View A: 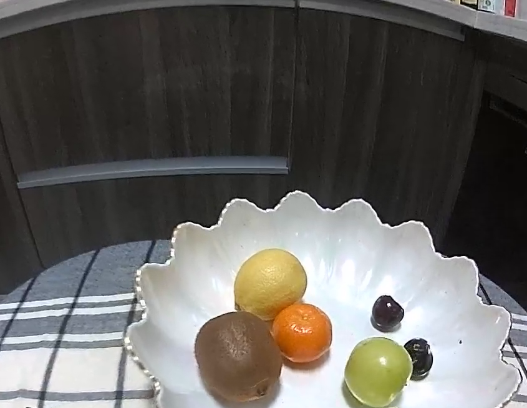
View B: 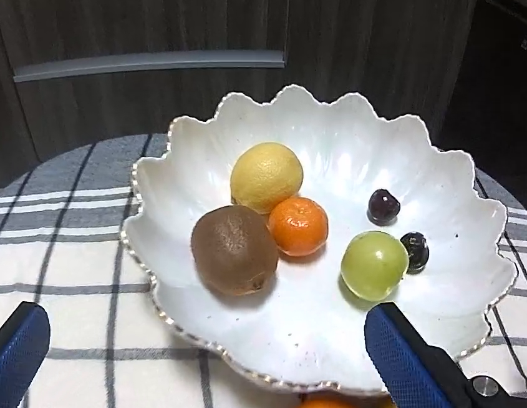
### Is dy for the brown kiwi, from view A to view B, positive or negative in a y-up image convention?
Positive.

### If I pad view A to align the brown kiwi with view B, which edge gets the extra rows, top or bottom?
Bottom.

